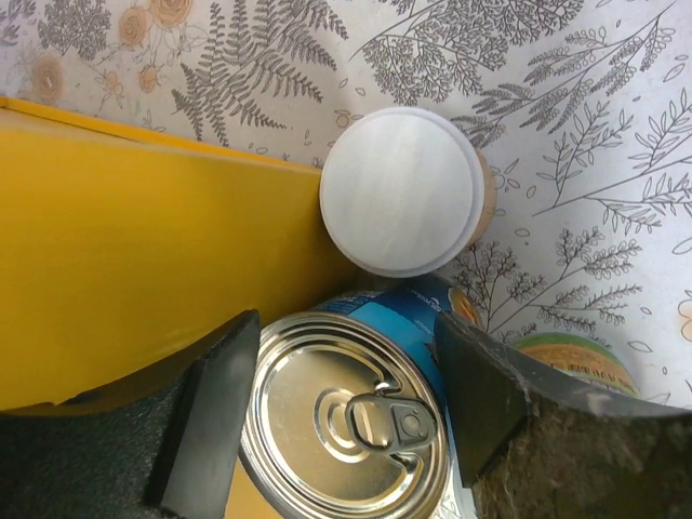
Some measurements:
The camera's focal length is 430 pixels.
Along the camera's viewing axis, the white lid seen at (402, 173) is 16.2 centimetres out.
For the white lid seen at (402, 173), the width is 6.5 centimetres.
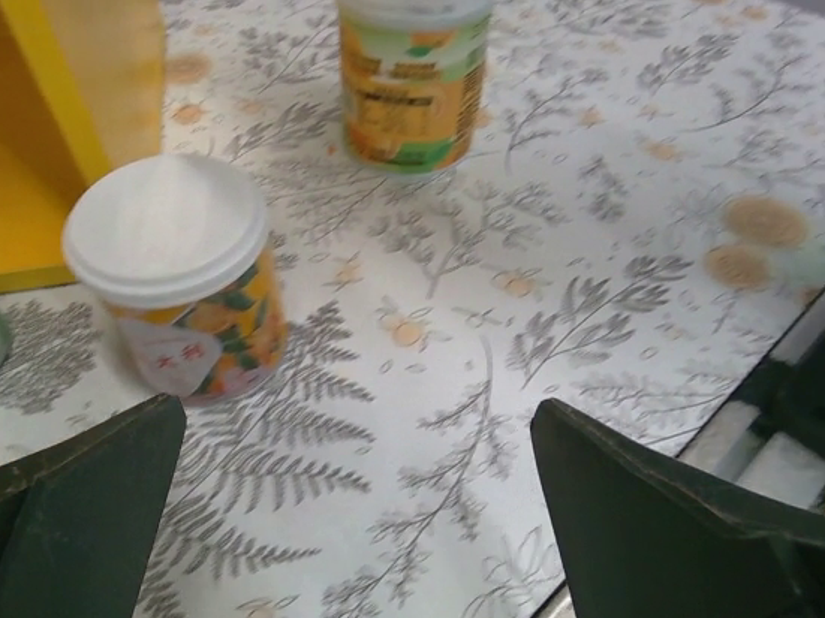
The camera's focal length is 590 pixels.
Along the camera's viewing axis, the white lid seen at (168, 229) is 18.4 centimetres out.
